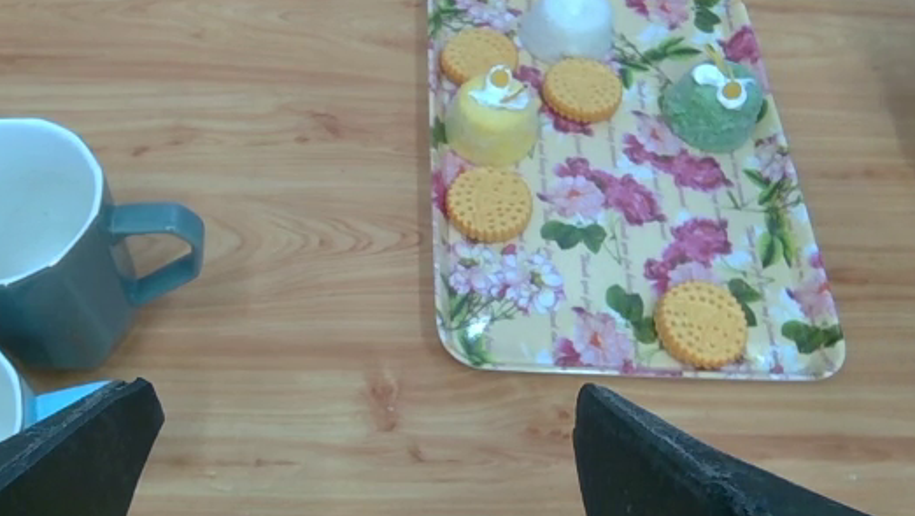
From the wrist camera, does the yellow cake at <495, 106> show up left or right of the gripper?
right

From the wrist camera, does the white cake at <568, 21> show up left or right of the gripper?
right

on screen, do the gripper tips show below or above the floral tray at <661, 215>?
below

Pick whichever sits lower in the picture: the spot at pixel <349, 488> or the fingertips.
the spot at pixel <349, 488>

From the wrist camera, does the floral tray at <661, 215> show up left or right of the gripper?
right

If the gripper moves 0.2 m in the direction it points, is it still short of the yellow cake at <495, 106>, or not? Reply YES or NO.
YES

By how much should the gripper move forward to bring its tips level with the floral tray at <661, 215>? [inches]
9 in

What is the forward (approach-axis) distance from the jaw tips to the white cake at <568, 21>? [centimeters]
36 cm

